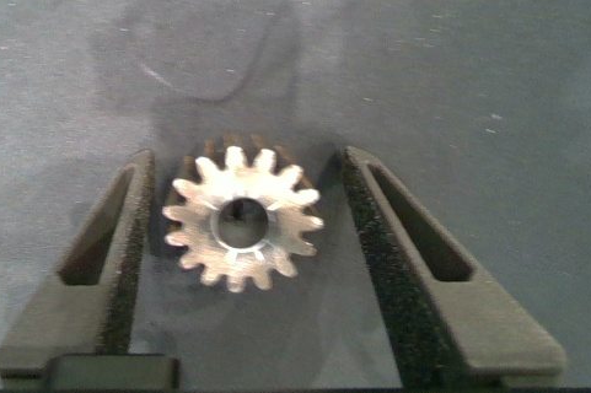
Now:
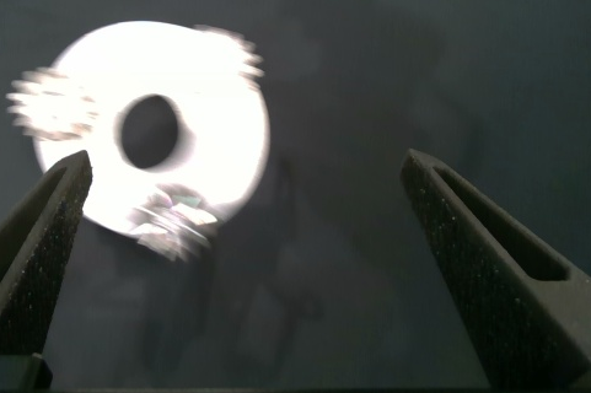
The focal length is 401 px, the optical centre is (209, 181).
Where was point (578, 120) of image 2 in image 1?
out of view
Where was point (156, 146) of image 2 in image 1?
out of view
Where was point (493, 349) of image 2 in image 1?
on the gripper
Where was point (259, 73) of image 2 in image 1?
out of view
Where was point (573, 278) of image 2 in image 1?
on the gripper
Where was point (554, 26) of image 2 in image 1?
out of view
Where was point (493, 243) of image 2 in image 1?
on the gripper
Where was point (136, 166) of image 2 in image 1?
out of view
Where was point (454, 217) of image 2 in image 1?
on the gripper
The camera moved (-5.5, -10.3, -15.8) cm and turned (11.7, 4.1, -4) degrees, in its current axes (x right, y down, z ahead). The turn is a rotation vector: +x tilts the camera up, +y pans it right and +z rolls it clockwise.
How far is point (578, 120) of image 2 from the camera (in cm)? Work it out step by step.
In image 1: out of view, so can't triangulate
Depth ≈ 28.1 cm
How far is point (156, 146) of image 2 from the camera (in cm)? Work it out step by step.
In image 1: out of view, so can't triangulate
Depth ≈ 26.5 cm
